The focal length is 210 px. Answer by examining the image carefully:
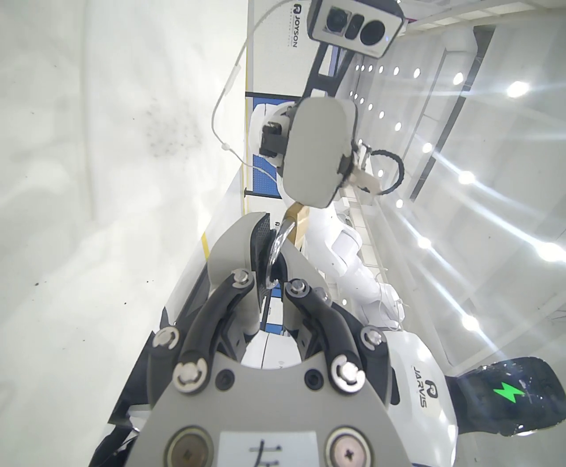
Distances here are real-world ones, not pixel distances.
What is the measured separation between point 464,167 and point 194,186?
9.466 meters

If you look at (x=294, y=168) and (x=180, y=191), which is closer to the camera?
(x=294, y=168)

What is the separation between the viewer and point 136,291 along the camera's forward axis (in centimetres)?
25.4

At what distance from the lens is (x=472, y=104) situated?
6.366m

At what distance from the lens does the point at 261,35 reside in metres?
2.270

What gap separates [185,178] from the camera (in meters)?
0.319

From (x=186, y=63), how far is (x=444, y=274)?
335.61 inches

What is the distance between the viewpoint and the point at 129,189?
20.7 cm

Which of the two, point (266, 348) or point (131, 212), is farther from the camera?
point (266, 348)

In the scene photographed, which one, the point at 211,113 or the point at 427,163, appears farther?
the point at 427,163

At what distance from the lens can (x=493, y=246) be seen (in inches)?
240.16

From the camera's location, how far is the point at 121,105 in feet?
0.574

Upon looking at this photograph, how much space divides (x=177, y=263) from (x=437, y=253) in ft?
28.799

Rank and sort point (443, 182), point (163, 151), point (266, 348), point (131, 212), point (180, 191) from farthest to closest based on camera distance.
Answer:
1. point (443, 182)
2. point (266, 348)
3. point (180, 191)
4. point (163, 151)
5. point (131, 212)

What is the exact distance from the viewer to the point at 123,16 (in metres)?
0.154

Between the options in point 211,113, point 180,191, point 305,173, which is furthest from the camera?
point 211,113

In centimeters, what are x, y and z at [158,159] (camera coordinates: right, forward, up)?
(-13.6, 24.3, 8.7)

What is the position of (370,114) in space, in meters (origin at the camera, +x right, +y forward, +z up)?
(4.474, 9.665, 5.568)

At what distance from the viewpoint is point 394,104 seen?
340.31 inches

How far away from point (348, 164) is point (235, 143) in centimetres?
54.0

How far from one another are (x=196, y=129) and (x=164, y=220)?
152mm

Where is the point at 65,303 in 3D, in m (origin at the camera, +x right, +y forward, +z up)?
(-0.167, 0.158, -0.056)

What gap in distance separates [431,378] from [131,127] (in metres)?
0.662
